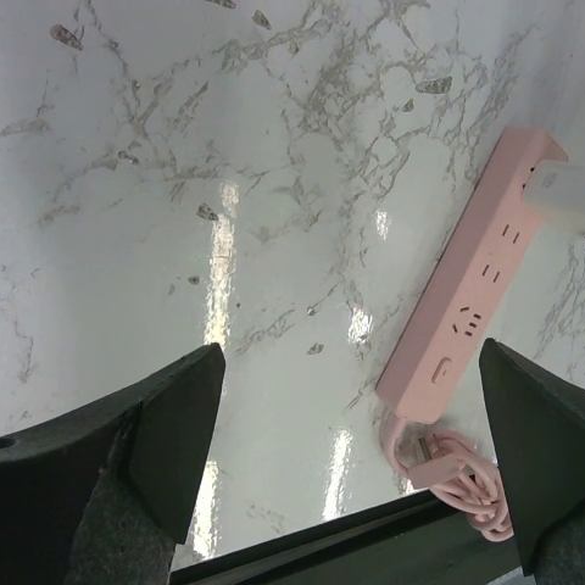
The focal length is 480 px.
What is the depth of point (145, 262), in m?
0.22
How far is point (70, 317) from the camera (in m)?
0.21
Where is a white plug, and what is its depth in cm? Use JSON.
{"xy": [583, 200], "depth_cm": 26.8}
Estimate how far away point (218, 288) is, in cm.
24.3
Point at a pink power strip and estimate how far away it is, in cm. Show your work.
Pixel: (496, 228)
Opposite edges: (401, 418), (544, 132)
Size in the image = sqrt((544 - 401)^2 + (418 - 132)^2) = 320 px
Actual size ≈ 19.9 cm
Depth = focal length * actual size / size in the image = 480 * 19.9 / 320 = 29.9 cm
